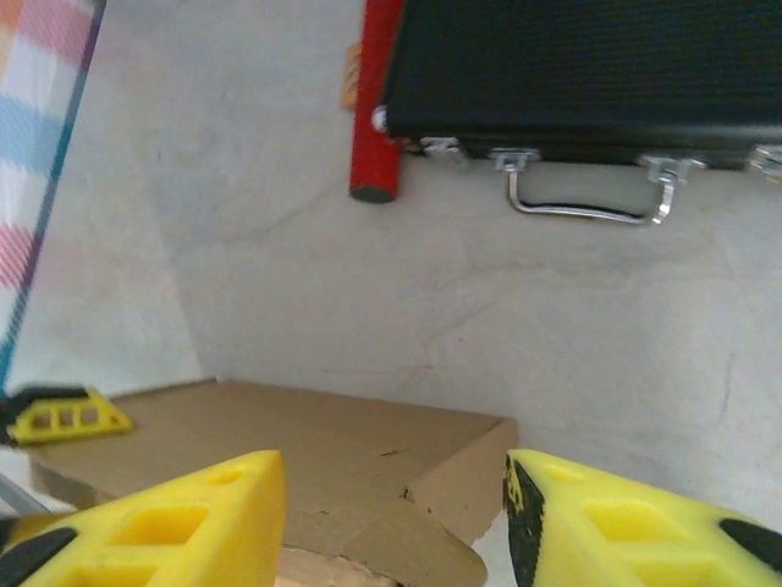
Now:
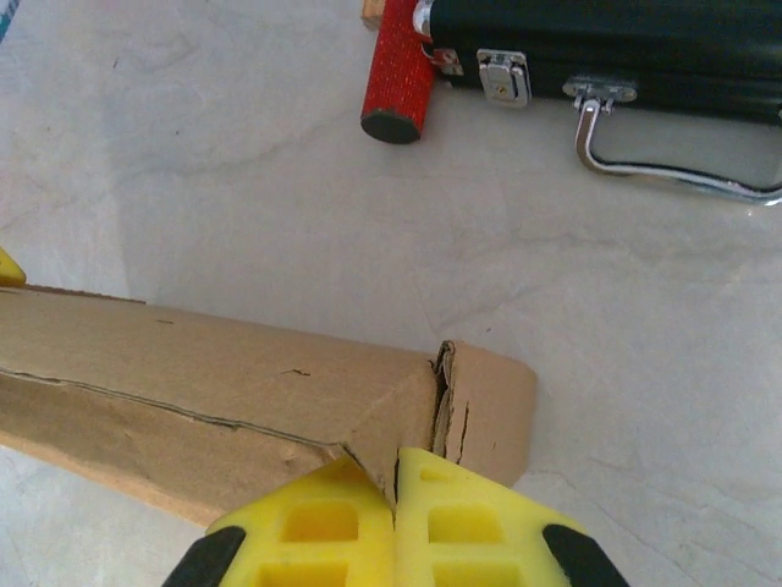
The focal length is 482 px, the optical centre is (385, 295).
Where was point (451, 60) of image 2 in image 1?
[407, 142]
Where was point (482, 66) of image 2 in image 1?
[426, 149]
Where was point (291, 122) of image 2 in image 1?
[300, 193]
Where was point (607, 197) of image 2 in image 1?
[536, 230]
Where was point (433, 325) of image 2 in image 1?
[422, 342]
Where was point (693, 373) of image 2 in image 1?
[606, 356]
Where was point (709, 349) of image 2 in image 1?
[615, 337]
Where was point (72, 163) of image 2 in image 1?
[137, 241]
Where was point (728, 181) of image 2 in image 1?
[619, 213]
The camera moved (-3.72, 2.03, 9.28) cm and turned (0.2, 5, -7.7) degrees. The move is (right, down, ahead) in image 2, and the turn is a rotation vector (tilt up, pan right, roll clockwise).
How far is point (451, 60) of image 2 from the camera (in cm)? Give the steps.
Same point in image 1: (407, 142)
Lens distortion: small
Without the rotation = (407, 142) rotated by (-0.2, -5, 7.7) degrees = (385, 146)
Disparity in y = 146 - 60 = 86 px
Pixels from centre = 146 - 295 = -149 px
Depth = (focal length * move down - pixels from centre * move ahead) / disparity = (482 * 2.03 - (-149) * 9.28) / 86 = (978.46 - (-1382.72)) / 86 = 2361.18 / 86 = 27.5 cm
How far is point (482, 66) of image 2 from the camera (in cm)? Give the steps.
Same point in image 1: (426, 149)
Lens distortion: small
Without the rotation = (426, 149) rotated by (-0.2, -5, 7.7) degrees = (403, 156)
Disparity in y = 156 - 66 = 90 px
Pixels from centre = 156 - 295 = -139 px
Depth = (focal length * move down - pixels from centre * move ahead) / disparity = (482 * 2.03 - (-139) * 9.28) / 90 = (978.46 - (-1289.92)) / 90 = 2268.38 / 90 = 25.2 cm
